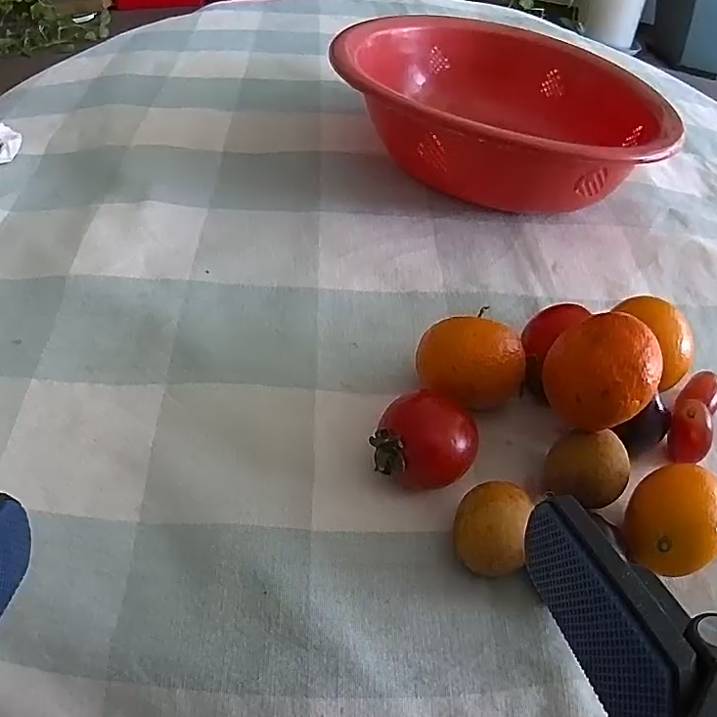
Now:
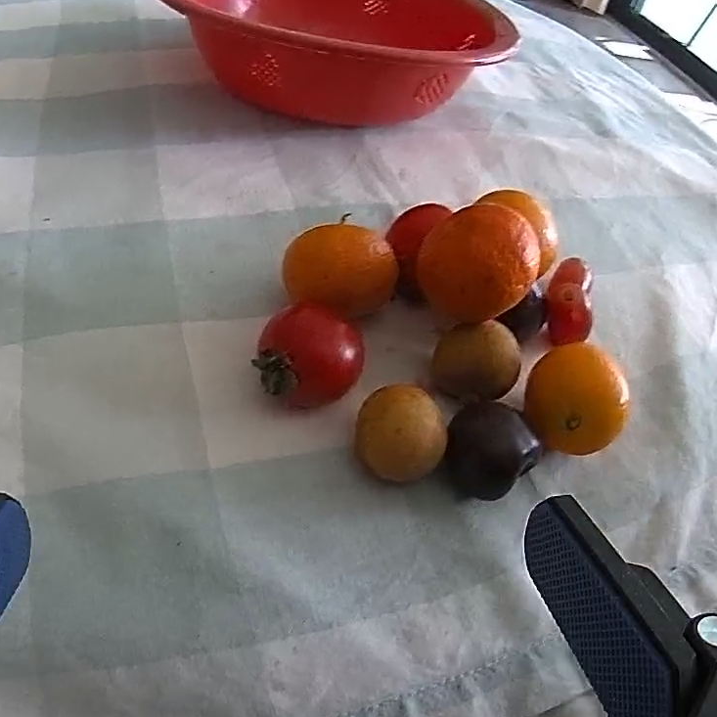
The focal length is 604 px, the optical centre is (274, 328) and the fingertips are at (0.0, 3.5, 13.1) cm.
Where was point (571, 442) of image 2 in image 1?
[660, 563]
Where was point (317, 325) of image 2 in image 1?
[434, 414]
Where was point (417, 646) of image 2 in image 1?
out of view
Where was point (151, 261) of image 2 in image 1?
[298, 327]
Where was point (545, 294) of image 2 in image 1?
[669, 408]
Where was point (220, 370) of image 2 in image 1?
[342, 441]
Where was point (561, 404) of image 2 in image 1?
[658, 524]
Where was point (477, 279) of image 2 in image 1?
[594, 391]
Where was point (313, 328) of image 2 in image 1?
[430, 416]
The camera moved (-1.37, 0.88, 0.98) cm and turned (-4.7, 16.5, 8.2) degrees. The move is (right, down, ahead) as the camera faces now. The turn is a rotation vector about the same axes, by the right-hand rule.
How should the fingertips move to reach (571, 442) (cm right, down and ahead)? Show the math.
In image 1: (660, 563)
Lens distortion: too large to triangulate
Depth ≈ 16.8 cm
Right of the camera ≈ 9.2 cm
Down from the camera ≈ 3.5 cm
From the fingertips = (right, down, depth) - fingertips = (9.2, 3.5, 16.8) - (0.0, 3.5, 13.1) = (9.2, 0.0, 3.7) cm
Would the fingertips close on that exact spot? no
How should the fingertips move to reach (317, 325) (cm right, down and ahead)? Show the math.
In image 1: (434, 414)
Lens distortion: too large to triangulate
Depth ≈ 17.5 cm
Right of the camera = (x - centre x) * depth / focal length = (317 - 274) * 17.5 / 604 = 1.2 cm
Down from the camera = (y - centre y) * depth / focal length = (325 - 328) * 17.5 / 604 = -0.1 cm
From the fingertips = (right, down, depth) - fingertips = (1.2, -0.1, 17.5) - (0.0, 3.5, 13.1) = (1.2, -3.6, 4.4) cm
Would the fingertips close on that exact spot? no
